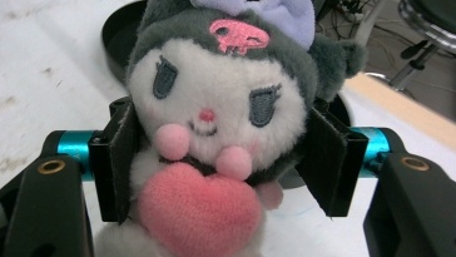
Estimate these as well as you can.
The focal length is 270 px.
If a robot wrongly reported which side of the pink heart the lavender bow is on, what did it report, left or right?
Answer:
Left
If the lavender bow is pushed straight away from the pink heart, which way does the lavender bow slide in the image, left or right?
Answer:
Right
